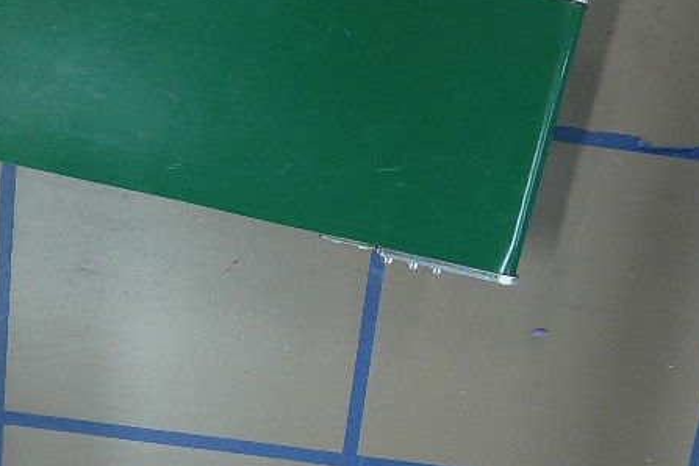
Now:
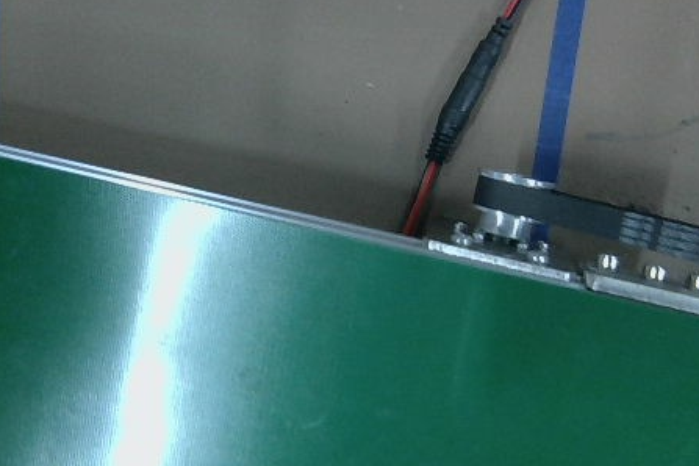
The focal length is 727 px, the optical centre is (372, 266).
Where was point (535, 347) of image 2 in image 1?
[415, 10]
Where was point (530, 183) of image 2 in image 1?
out of view
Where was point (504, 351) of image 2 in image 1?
[397, 13]
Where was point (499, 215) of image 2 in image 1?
out of view
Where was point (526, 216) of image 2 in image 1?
out of view
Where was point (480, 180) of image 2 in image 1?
out of view
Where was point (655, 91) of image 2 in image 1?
out of view
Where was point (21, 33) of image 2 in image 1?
out of view
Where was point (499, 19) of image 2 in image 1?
out of view
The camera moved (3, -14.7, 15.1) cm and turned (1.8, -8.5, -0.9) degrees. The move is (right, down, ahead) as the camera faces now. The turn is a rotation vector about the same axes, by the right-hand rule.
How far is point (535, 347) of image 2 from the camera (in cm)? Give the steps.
In image 1: (415, 10)
Lens distortion: small
Without the rotation = (415, 10) rotated by (-1.8, 8.5, 0.9) degrees = (528, 32)
Parallax in y = 32 - 347 = -315 px
Pixels from centre = 32 - 266 = -234 px
Depth = (focal length * move down - pixels from centre * move ahead) / parallax = (727 * (-14.7) - (-234) * 15.1) / (-315) = (-10686.9 - (-3533.4)) / (-315) = -7153.5 / (-315) = 22.7 cm
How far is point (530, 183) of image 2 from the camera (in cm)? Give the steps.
In image 1: out of view, so can't triangulate
Depth: about 24.6 cm
